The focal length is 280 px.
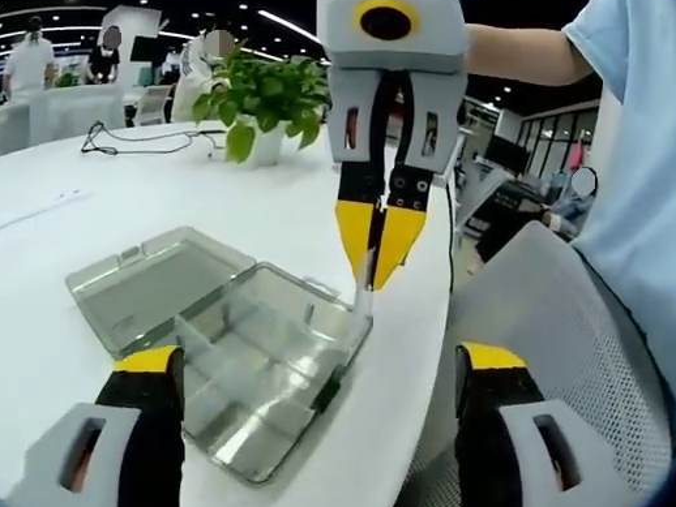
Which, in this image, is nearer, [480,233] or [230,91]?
[230,91]

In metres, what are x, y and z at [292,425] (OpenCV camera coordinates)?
(-0.029, 0.124, 0.167)

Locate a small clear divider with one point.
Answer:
[366, 282]

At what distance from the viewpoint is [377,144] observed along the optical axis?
145mm

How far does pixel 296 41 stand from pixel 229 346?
224.08 inches

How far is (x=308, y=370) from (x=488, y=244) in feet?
8.989

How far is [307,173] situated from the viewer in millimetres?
689

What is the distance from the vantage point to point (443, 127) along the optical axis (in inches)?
4.97

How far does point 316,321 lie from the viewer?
244 millimetres

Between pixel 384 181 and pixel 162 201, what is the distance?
38.8 centimetres

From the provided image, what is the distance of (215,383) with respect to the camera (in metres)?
0.175

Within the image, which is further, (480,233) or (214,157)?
(480,233)

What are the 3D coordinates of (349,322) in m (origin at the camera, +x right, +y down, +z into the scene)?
(0.010, 0.058, 0.225)

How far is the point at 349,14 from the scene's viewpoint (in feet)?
0.282

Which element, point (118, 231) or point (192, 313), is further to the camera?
point (118, 231)

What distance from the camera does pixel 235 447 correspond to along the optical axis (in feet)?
0.455

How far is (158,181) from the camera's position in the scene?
1.425 feet

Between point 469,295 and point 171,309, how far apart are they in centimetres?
34.4
